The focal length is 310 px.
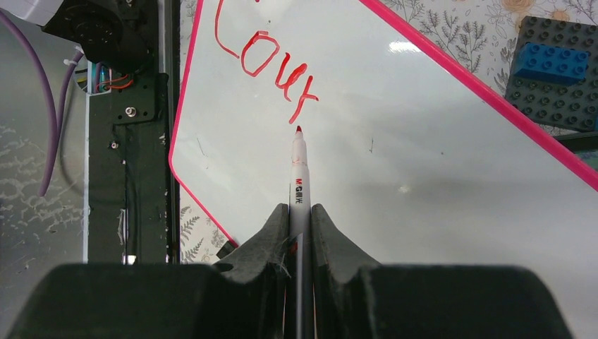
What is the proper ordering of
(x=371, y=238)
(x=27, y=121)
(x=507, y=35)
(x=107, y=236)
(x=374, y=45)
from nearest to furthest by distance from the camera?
(x=374, y=45)
(x=371, y=238)
(x=507, y=35)
(x=107, y=236)
(x=27, y=121)

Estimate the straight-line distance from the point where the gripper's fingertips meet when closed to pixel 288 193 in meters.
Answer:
0.13

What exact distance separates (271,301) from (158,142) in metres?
0.42

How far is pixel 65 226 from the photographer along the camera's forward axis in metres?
0.44

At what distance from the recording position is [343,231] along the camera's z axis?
25.7 cm

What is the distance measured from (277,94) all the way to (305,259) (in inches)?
6.16

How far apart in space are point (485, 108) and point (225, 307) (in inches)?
6.45

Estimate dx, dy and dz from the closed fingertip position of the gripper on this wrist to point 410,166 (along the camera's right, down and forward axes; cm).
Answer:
(7.1, -2.3, 4.6)

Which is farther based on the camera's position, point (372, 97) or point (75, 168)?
point (75, 168)

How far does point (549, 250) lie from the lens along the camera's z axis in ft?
0.55

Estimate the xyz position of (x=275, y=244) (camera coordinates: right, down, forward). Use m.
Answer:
(-0.008, 0.022, 0.095)

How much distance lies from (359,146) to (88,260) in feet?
1.39

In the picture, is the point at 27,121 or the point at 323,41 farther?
the point at 27,121

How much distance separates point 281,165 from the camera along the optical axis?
0.886ft

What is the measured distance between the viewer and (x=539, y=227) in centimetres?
16.6

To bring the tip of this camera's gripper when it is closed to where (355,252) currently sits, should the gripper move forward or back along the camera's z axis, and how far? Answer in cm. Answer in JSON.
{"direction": "back", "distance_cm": 6.1}

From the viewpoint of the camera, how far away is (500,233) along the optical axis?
18.1 cm

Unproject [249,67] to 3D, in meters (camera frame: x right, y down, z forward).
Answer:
(-0.042, -0.084, 0.243)

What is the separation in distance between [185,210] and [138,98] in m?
0.18

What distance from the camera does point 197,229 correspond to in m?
0.41

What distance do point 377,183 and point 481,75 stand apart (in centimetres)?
27.2

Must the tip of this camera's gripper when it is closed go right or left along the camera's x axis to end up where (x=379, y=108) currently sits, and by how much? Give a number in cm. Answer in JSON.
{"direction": "right", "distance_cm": 4.9}

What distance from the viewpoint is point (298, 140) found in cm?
17.3

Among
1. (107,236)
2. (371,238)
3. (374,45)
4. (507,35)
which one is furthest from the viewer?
(107,236)

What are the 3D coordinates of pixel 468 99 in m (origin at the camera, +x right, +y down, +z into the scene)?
(0.088, -0.038, 0.159)

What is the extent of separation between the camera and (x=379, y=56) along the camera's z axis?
0.18m

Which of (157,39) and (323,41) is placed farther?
(157,39)
